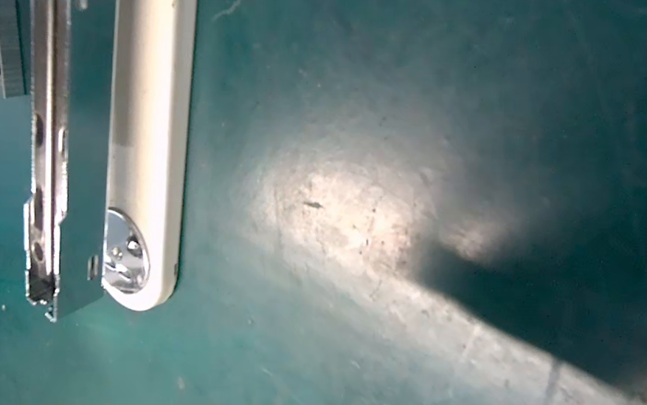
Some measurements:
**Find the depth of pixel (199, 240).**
0.156 metres

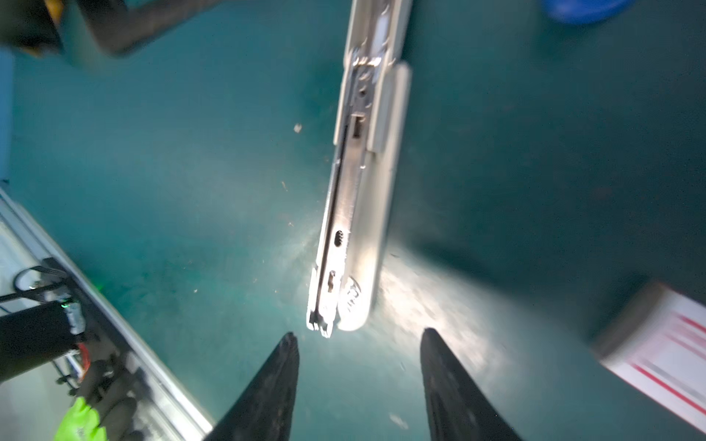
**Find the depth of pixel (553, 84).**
0.115 metres

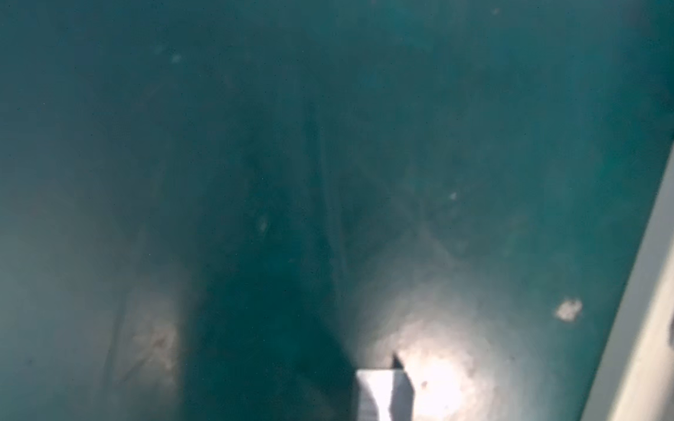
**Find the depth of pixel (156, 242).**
0.082 metres

